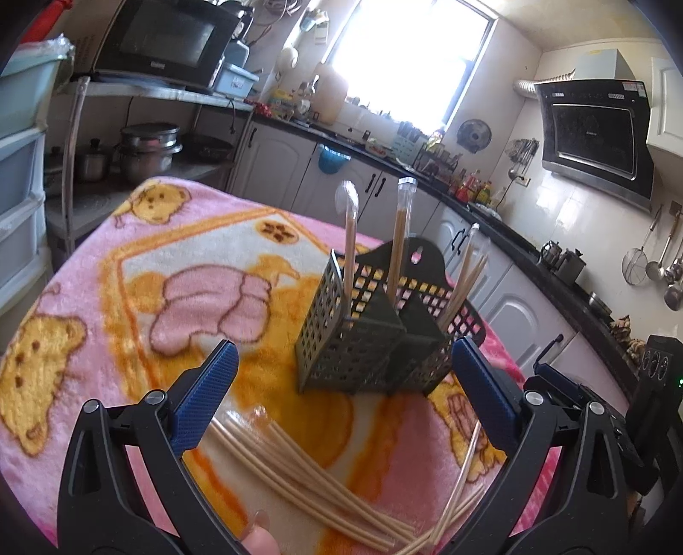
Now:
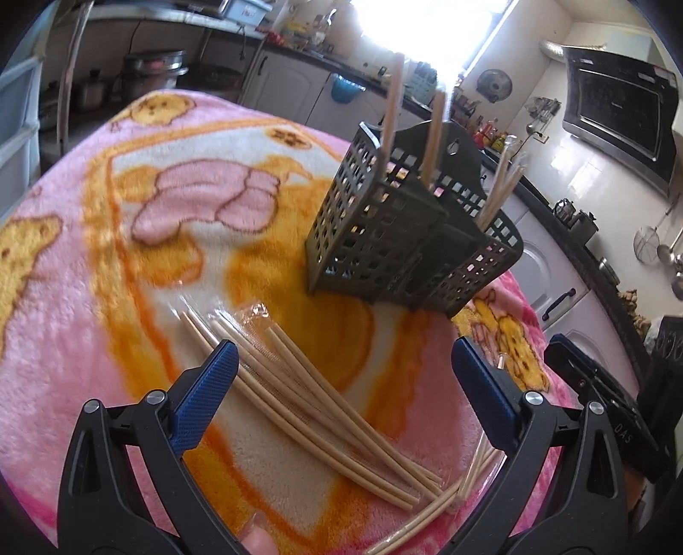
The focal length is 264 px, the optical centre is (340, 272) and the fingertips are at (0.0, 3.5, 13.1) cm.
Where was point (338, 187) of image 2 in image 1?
[316, 309]
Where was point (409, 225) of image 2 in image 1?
[374, 341]
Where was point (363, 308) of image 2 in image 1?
[345, 400]
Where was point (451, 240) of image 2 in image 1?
[413, 344]
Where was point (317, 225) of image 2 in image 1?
[303, 335]
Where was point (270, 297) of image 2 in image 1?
[269, 398]
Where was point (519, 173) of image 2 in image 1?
[483, 258]
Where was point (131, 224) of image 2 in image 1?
[148, 334]
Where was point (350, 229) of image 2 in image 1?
[327, 349]
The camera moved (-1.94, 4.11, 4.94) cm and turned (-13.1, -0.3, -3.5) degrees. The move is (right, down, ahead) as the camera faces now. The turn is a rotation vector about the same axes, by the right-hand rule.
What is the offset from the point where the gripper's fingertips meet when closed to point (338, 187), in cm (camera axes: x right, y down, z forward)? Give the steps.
In image 1: (316, 309)
Lens distortion: small
Without the rotation = (316, 309) rotated by (13.1, 0.3, 3.5) degrees = (317, 247)
Shift in y = 247 - 187 = 60 px
Pixels from centre = 247 - 272 = -25 px
Depth = (focal length · move down - pixels from centre · move ahead) / shift = (264 · 4.11 - (-25) · 4.94) / 60 = (1085.04 - (-123.5)) / 60 = 1208.54 / 60 = 20.1 cm
Right of the camera ≈ -0.2 cm
Down from the camera ≈ -6.7 cm
Offset = (right, down, depth) - fingertips = (-0.2, -6.7, 20.1) - (0.0, 3.5, 13.1) = (-0.2, -10.2, 7.0) cm
If I closed now, would that point be between the fingertips? no
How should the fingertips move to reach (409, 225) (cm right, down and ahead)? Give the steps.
In image 1: (374, 341)
Lens distortion: too large to triangulate
Depth ≈ 17.4 cm
Right of the camera ≈ 4.7 cm
Down from the camera ≈ -3.2 cm
Offset = (right, down, depth) - fingertips = (4.7, -3.2, 17.4) - (0.0, 3.5, 13.1) = (4.7, -6.7, 4.3) cm
If I closed now, would that point be between the fingertips? no
